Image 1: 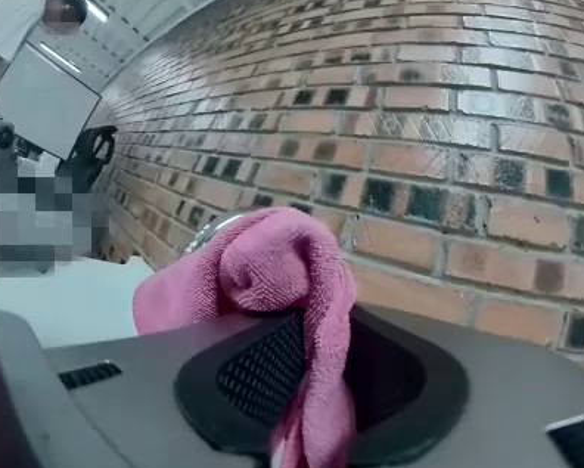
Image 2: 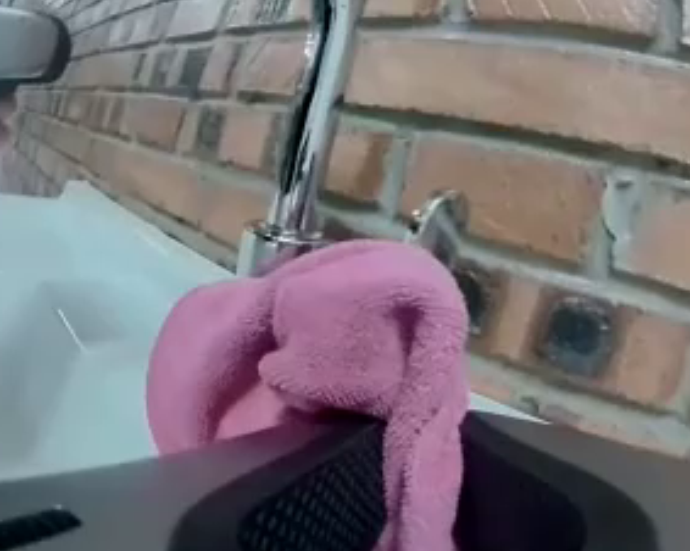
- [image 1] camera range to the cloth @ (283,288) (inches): 3.7
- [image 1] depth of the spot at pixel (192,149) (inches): 22.1
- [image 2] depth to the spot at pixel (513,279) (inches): 7.1
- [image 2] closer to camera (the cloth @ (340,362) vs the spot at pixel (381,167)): cloth @ (340,362)
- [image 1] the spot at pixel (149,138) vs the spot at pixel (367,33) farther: spot at pixel (149,138)
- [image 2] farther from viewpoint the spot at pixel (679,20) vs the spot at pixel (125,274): spot at pixel (125,274)
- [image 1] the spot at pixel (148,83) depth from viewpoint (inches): 42.3
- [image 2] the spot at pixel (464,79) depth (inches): 7.2
